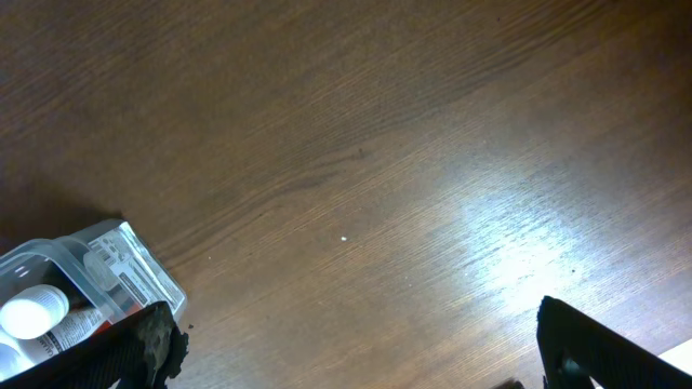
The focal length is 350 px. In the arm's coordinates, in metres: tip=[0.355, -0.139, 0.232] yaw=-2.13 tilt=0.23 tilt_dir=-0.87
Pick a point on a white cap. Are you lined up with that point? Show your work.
White cap: pixel (35, 309)
Where the gripper would land: (326, 176)
Gap right in the picture: about -0.186 m
Gap up in the picture: about -0.066 m
Picture right, in the arm's axes = (cos(yaw), sin(yaw)) = (cos(-2.13), sin(-2.13)) = (-0.531, -0.848)
Picture up, in the arm's axes = (-sin(yaw), cos(yaw)) = (0.848, -0.531)
Move = gap right * picture right + gap up * picture up = -0.186 * (-0.531, -0.848) + (-0.066) * (0.848, -0.531) = (0.043, 0.193) m
New position = tip + move = (0.355, -0.139) + (0.043, 0.193) = (0.398, 0.054) m
Length of the move = sqrt(0.043^2 + 0.193^2) = 0.198 m
Lined up (within 0.02 m)? 0.198 >= 0.02, so no
